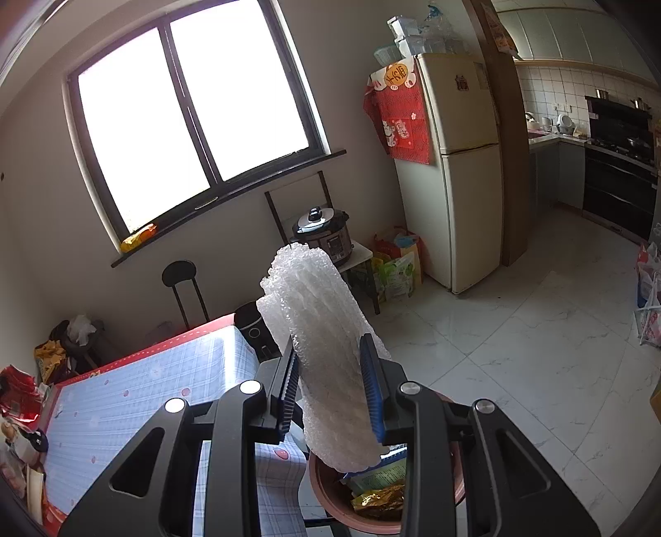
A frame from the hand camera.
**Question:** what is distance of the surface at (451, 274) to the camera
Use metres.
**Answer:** Somewhere near 1.39 m.

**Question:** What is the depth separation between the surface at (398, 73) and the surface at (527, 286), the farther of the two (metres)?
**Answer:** Roughly 0.35 m.

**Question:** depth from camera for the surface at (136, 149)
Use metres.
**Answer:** It's roughly 1.04 m from the lens.

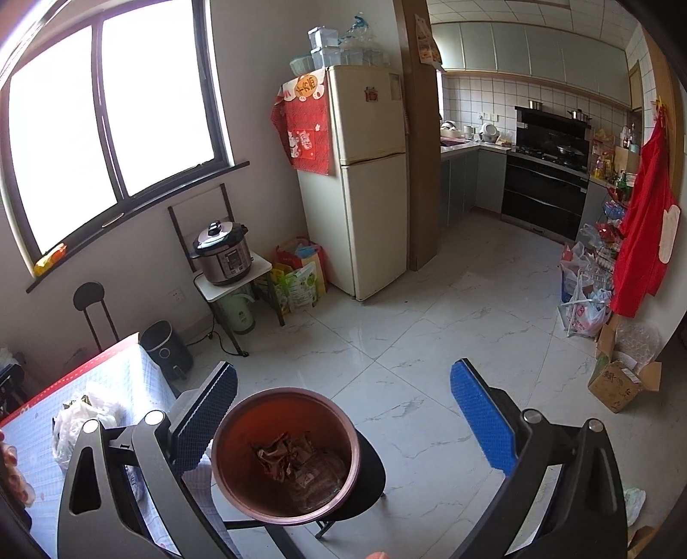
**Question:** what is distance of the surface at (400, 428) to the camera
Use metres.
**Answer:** Somewhere near 1.01 m.

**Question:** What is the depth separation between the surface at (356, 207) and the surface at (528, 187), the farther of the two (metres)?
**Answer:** Roughly 0.72 m.

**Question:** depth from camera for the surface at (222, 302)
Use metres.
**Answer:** It's roughly 1.38 m from the lens.

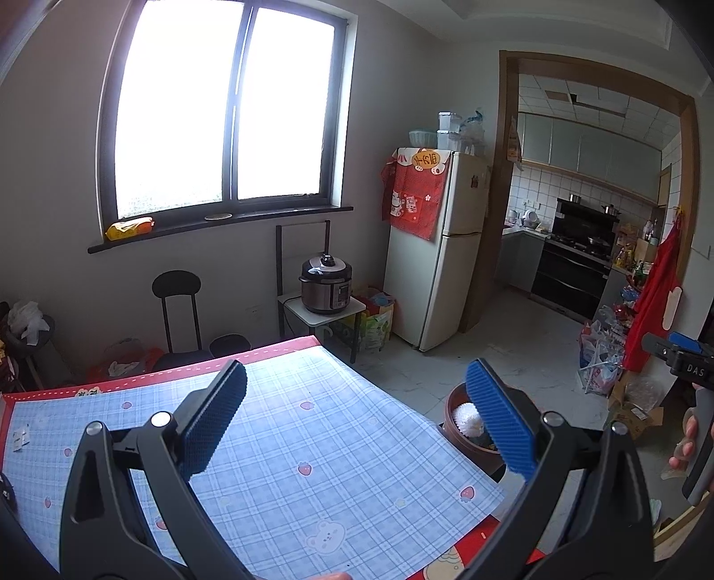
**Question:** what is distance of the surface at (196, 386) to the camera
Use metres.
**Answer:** Somewhere near 0.54 m.

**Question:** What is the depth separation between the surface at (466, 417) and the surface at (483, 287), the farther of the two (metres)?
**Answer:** Roughly 1.57 m.

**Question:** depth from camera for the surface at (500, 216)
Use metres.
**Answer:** It's roughly 1.89 m from the lens.

